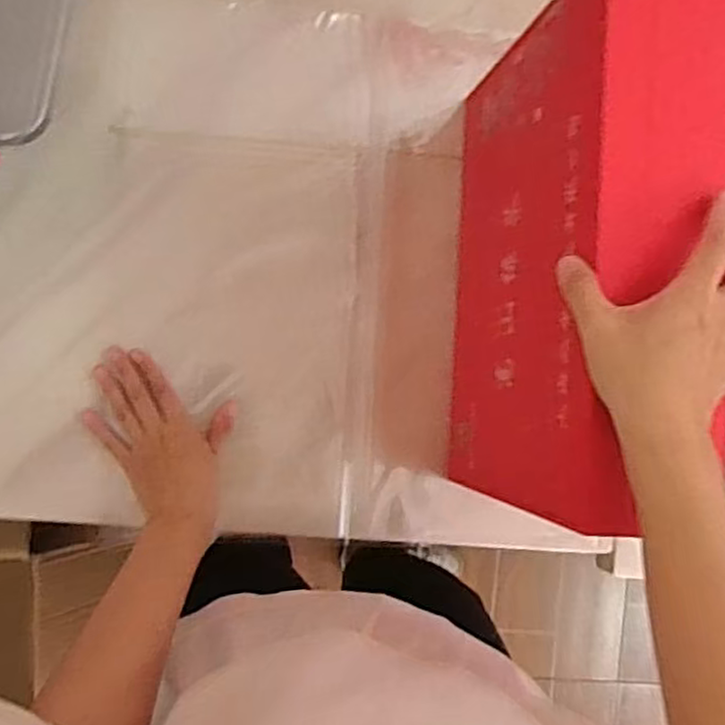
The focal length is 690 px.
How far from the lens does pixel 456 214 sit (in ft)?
2.137

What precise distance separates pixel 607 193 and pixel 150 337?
1.264 feet

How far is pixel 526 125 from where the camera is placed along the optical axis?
52.2 cm

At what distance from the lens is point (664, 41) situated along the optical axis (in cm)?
43.2

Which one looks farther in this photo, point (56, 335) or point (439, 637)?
point (56, 335)

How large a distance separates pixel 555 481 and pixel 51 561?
1.944ft

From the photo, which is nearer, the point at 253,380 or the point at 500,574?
the point at 253,380

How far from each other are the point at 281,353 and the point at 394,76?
0.276 m

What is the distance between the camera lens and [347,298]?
25.25 inches

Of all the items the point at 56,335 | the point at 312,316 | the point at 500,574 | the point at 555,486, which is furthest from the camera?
the point at 500,574

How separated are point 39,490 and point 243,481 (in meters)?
0.172

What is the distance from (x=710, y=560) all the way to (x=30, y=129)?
0.483 metres

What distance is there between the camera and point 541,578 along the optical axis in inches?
56.64

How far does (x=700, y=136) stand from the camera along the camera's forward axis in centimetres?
43.3

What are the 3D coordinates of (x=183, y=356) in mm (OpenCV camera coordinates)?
(-160, -5, 604)

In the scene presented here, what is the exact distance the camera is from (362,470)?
63.7cm

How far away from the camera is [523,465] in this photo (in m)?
0.479

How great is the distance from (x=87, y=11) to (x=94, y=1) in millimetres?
11

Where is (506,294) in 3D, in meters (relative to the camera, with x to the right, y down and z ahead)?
(0.109, -0.051, 0.536)

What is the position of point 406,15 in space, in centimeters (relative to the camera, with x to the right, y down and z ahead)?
(4.0, -32.6, 65.8)

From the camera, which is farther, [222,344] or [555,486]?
[222,344]

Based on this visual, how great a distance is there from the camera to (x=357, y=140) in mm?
637

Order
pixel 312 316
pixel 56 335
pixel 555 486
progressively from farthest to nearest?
pixel 312 316
pixel 56 335
pixel 555 486
